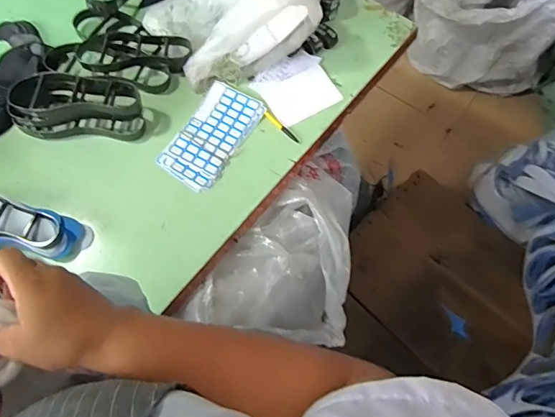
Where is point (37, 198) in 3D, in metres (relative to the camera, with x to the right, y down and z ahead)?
(-0.476, -0.018, 0.813)

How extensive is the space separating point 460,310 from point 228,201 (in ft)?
3.06

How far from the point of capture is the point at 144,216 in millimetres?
832

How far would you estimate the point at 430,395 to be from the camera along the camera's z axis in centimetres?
28.1

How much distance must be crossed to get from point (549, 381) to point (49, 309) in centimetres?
95.7

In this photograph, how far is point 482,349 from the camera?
136.4 cm

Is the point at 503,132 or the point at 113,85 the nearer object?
the point at 113,85

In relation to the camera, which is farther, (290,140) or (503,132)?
(503,132)

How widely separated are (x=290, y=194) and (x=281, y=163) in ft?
0.22

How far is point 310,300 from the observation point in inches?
39.83

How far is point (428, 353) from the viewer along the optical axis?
56.08 inches

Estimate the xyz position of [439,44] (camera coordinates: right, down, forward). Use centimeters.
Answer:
(64.5, -66.1, 179.7)

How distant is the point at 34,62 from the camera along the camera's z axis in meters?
0.90

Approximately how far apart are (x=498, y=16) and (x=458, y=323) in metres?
1.00

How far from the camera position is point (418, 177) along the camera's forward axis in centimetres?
157.7

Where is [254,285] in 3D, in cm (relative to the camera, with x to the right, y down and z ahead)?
(-4.7, 14.7, 85.9)

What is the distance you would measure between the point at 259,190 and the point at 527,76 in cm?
140.6

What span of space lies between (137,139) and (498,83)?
152.8 cm

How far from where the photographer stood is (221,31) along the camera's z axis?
860 millimetres

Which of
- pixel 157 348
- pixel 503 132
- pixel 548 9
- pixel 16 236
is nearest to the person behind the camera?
pixel 157 348

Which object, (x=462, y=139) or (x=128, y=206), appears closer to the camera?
(x=128, y=206)

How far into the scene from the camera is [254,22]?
0.83 m

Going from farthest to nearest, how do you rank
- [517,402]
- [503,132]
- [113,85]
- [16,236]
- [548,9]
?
[503,132] > [548,9] > [517,402] > [113,85] > [16,236]
